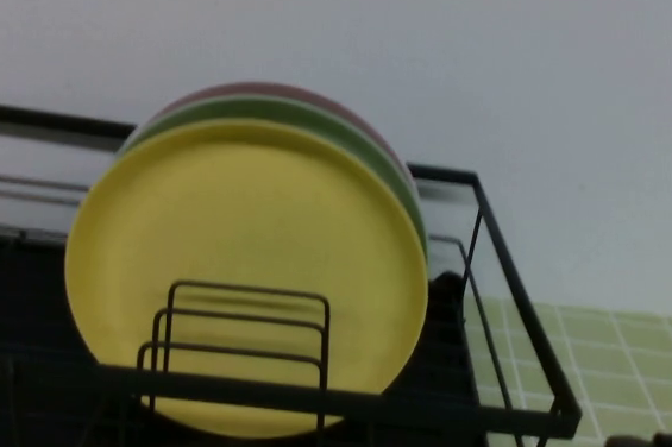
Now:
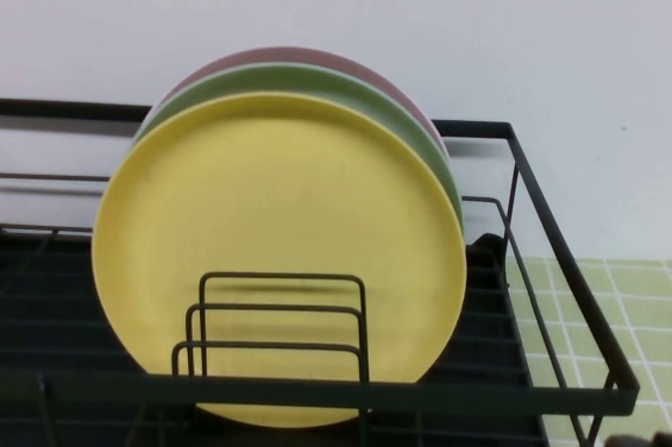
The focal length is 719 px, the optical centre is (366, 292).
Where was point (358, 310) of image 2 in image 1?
[322, 326]
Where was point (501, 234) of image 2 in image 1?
[461, 273]
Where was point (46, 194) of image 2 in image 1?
[23, 198]
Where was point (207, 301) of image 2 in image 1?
[175, 306]
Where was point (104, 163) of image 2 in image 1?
[84, 174]
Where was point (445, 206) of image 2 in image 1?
[412, 238]
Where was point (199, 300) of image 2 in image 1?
[167, 305]
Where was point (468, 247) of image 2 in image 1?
[430, 281]
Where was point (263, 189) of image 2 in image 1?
[241, 206]
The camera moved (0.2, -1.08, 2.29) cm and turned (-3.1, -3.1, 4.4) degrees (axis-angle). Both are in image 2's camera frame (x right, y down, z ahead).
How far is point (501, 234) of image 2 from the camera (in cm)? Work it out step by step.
Same point in image 1: (461, 273)
Lens distortion: small
Corrected for the turn = (461, 273) rotated by (3.1, 3.1, -4.4) degrees = (498, 225)
Shift in y = 225 − 234 = -9 px, too small to triangulate
Depth ≈ 66.7 cm
